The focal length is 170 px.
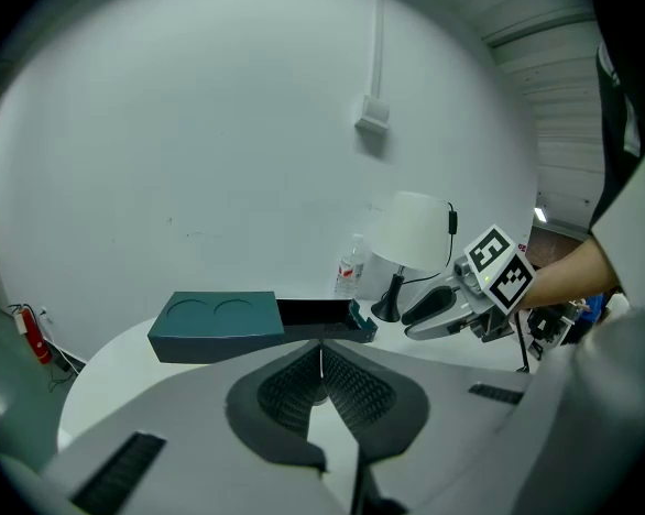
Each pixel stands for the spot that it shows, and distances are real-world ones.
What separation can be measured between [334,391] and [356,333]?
280 millimetres

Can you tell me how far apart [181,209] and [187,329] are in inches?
12.62

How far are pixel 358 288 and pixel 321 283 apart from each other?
0.133 meters

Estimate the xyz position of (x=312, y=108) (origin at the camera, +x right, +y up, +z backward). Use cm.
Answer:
(-2.6, 40.1, -35.8)

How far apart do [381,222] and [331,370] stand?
19.52 inches

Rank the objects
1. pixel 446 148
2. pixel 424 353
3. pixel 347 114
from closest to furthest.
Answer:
pixel 424 353, pixel 347 114, pixel 446 148

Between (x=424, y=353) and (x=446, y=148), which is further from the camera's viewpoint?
(x=446, y=148)

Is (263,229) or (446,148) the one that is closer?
(263,229)

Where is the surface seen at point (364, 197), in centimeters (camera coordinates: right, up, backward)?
(12.7, 18.0, -47.5)

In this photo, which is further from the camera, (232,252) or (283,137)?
(232,252)

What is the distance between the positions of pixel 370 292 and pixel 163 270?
0.684m

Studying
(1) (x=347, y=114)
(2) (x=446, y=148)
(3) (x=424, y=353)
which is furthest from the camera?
(2) (x=446, y=148)

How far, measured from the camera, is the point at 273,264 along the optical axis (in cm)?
46.9

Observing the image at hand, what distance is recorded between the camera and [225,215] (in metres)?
0.393

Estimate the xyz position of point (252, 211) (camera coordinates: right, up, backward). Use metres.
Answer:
(-0.184, 0.121, -0.410)

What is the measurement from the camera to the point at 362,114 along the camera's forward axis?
1.170 ft

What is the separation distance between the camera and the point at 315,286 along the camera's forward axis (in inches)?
20.73

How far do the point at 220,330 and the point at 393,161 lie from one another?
0.625m

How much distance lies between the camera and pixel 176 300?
0.915 feet

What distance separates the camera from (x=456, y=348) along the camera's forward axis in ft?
1.203

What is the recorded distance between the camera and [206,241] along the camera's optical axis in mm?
399

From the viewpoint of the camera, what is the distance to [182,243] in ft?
1.246

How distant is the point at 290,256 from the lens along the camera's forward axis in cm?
47.4
